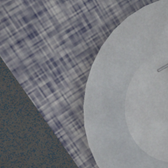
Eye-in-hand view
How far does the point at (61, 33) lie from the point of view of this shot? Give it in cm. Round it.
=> The point at (61, 33) sits about 24 centimetres away.
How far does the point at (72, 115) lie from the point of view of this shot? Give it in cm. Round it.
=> The point at (72, 115) sits about 24 centimetres away.
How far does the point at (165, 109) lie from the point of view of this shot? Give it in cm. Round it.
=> The point at (165, 109) sits about 26 centimetres away.
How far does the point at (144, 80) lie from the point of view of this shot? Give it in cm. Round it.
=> The point at (144, 80) sits about 25 centimetres away.
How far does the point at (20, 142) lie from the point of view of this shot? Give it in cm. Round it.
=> The point at (20, 142) sits about 23 centimetres away.
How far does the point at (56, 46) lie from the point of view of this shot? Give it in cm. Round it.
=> The point at (56, 46) sits about 24 centimetres away.
